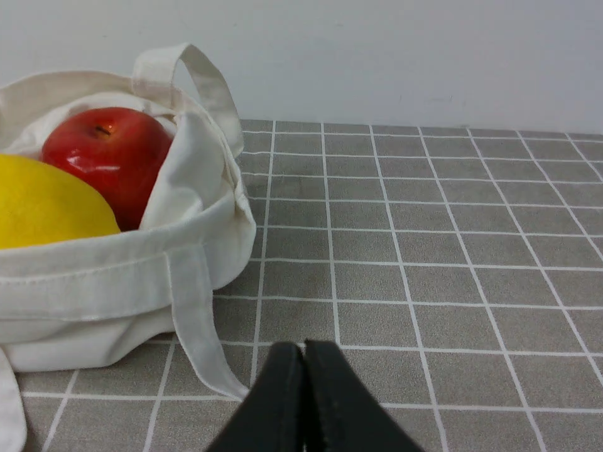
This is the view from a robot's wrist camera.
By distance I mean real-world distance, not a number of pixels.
the spot at pixel <338, 182> / the spot at pixel <475, 305> distance	163 millimeters
the spot at pixel <250, 108> / the spot at pixel <333, 167> distance	123 millimeters
depth reading for the spot at pixel <338, 182>	487 millimeters
the spot at pixel <52, 193>-the spot at pixel <475, 305> closer to camera	the spot at pixel <52, 193>
the spot at pixel <151, 253> vs the spot at pixel <333, 167> nearer camera	the spot at pixel <151, 253>
